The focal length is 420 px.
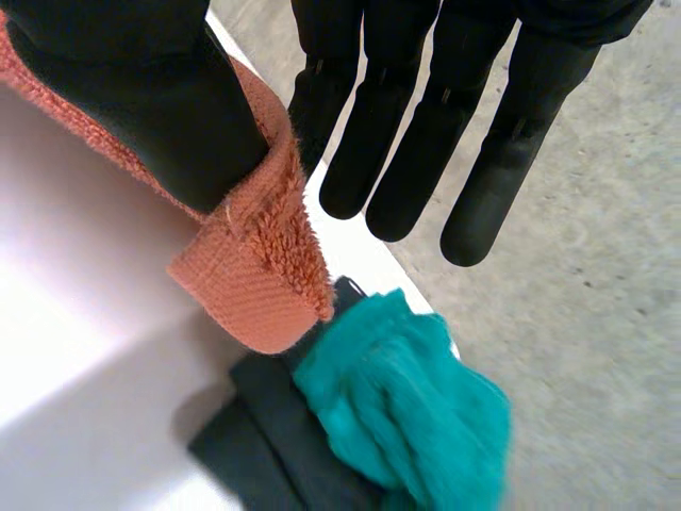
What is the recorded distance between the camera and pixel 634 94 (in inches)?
19.42

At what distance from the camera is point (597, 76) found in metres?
0.502

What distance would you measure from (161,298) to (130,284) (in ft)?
0.079

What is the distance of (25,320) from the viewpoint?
23.8 cm

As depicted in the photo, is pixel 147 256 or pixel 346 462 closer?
pixel 346 462

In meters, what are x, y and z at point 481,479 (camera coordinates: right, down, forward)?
(0.083, 0.130, 0.238)

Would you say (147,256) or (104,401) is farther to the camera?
(147,256)

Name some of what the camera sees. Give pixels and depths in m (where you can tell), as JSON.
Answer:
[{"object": "teal cloth", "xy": [414, 415], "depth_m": 0.237}, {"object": "towel", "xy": [254, 266]}]

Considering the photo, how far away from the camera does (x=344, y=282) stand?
1.366 ft

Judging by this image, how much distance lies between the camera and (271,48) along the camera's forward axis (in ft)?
2.164

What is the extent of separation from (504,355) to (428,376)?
15.14 inches

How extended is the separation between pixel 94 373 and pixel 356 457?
0.165 metres

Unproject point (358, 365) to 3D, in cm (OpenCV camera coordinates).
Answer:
(1.3, 6.9, 25.7)

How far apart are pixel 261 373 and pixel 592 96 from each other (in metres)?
0.509

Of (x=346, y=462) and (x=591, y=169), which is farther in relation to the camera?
(x=591, y=169)

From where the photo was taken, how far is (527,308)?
2.014 feet

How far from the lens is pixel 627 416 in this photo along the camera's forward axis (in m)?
0.599

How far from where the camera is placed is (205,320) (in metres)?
0.329
